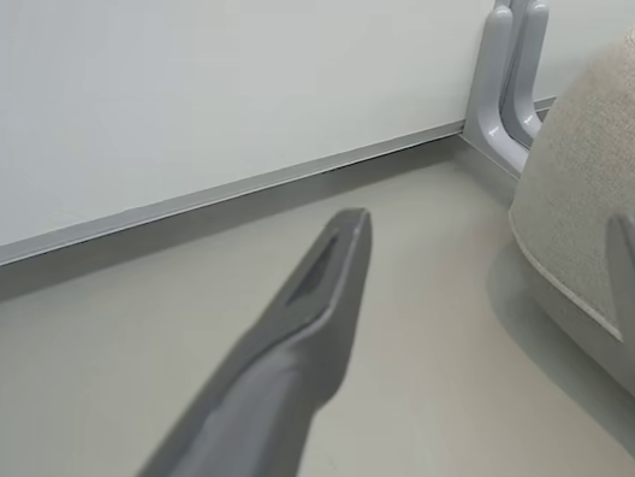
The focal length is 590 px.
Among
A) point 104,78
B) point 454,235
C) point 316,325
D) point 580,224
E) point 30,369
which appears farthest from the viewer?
point 454,235

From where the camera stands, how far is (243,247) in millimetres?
680

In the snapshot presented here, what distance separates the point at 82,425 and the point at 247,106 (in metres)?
0.300

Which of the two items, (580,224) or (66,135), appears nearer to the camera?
(580,224)

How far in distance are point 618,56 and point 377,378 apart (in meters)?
0.355

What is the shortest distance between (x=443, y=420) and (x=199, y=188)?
12.68 inches

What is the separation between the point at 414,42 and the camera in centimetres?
63.0

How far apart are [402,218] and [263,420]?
2.168ft

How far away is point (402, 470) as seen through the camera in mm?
493

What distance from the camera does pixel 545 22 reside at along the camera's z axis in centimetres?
70.0

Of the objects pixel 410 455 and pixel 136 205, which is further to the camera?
pixel 136 205

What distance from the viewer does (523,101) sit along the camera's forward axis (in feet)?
2.490

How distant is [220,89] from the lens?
1.827ft

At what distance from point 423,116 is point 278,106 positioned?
20.3 cm

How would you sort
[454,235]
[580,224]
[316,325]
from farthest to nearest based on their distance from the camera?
[454,235] → [580,224] → [316,325]

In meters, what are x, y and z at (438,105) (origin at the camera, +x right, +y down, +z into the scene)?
(0.148, -0.166, 0.714)

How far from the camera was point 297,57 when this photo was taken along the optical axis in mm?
572

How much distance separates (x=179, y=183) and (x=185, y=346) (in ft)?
0.497

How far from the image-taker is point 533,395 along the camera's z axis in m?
0.542

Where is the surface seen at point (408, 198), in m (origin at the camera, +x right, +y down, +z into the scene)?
(0.116, -0.052, 0.752)

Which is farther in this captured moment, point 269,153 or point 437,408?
point 269,153

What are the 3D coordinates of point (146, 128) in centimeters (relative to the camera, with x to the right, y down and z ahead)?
(-14.2, -9.6, 54.7)

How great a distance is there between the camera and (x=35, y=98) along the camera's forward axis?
48.8 cm
